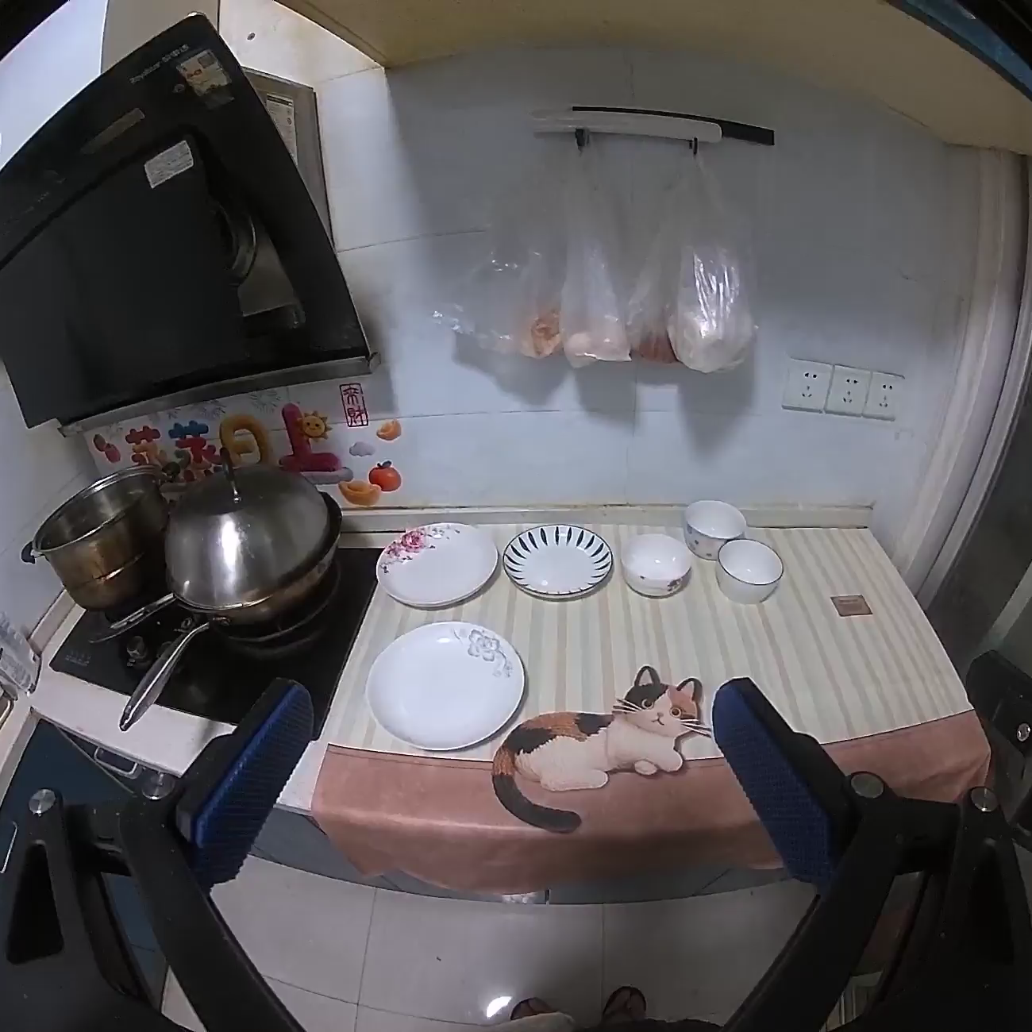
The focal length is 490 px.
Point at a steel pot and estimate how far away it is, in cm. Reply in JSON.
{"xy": [104, 539], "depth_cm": 60.2}
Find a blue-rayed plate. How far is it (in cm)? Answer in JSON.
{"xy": [558, 560], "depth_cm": 82.0}
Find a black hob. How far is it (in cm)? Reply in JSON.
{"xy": [219, 679], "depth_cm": 63.4}
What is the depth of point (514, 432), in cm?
78.6
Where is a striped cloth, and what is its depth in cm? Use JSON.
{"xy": [841, 679], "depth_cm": 56.8}
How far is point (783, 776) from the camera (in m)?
0.08
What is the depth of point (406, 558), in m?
0.85
